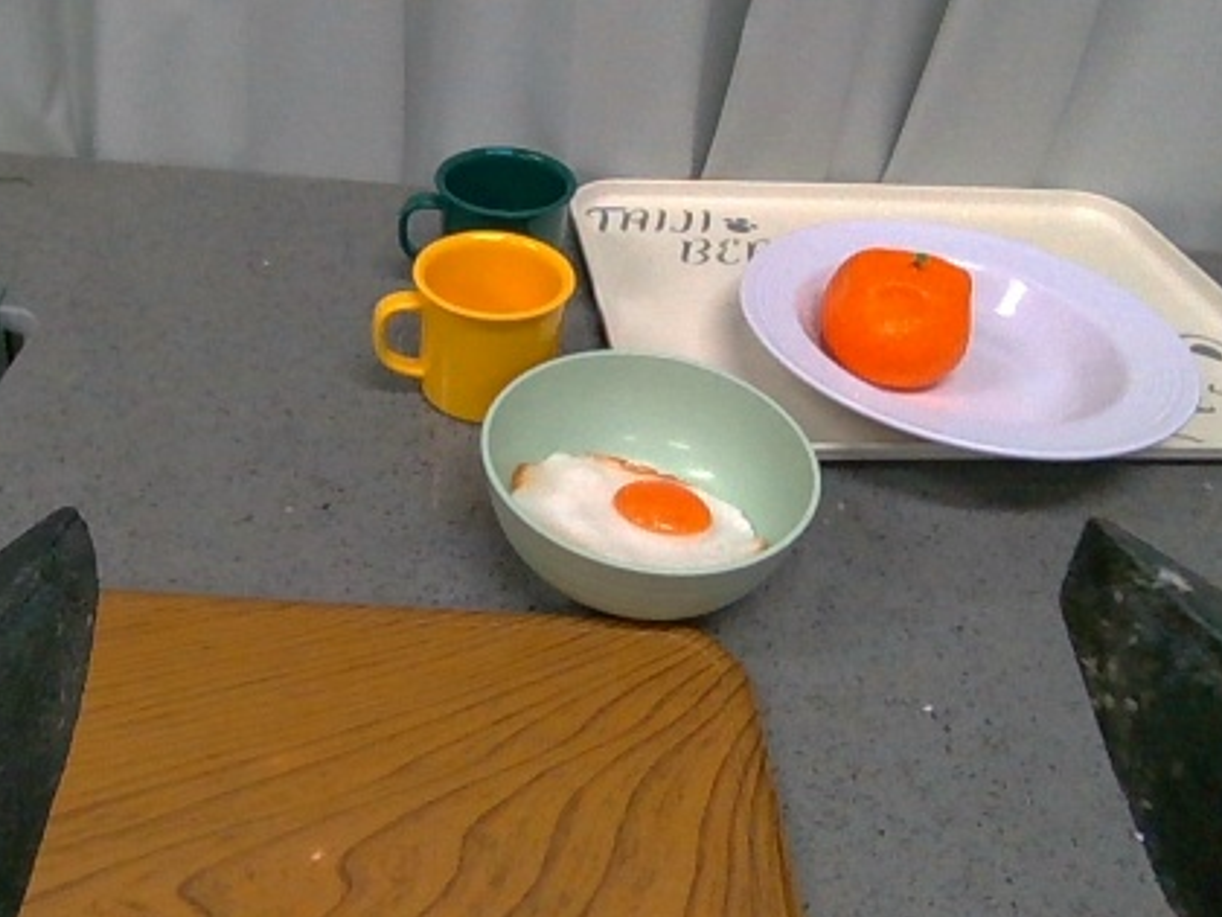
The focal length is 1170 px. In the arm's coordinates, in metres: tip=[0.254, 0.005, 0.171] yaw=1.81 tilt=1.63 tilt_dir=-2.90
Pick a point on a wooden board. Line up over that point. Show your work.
Wooden board: at (411, 819)
Going straight down, the gripper lands: below the picture
Gap right in the picture ~ -0.019 m
Gap up in the picture ~ 0.180 m
Picture right, in the arm's axes = (cos(yaw), sin(yaw)) = (cos(1.81), sin(1.81)) = (-0.237, 0.972)
Picture up, in the arm's axes = (-sin(yaw), cos(yaw)) = (-0.972, -0.237)
Move = gap right * picture right + gap up * picture up = -0.019 * (-0.237, 0.972) + 0.180 * (-0.972, -0.237) = (-0.170, -0.061) m
Target = tip + move = (0.254, 0.005) + (-0.170, -0.061) = (0.084, -0.056) m
Distance to move = sqrt((-0.170)**2 + (-0.061)**2) = 0.181 m
Lined up already (within 0.02 m)? 0.181 >= 0.02, so no
